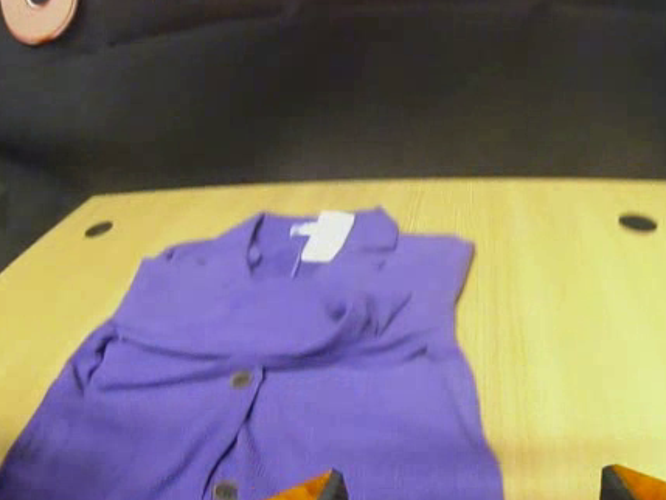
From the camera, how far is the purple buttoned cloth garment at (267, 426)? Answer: 34.4 cm
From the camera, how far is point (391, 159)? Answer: 73.0 cm
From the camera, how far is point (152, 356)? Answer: 43.1 cm
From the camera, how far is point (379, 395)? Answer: 36.3 cm
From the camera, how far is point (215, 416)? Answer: 35.3 cm
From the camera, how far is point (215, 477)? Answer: 30.1 cm
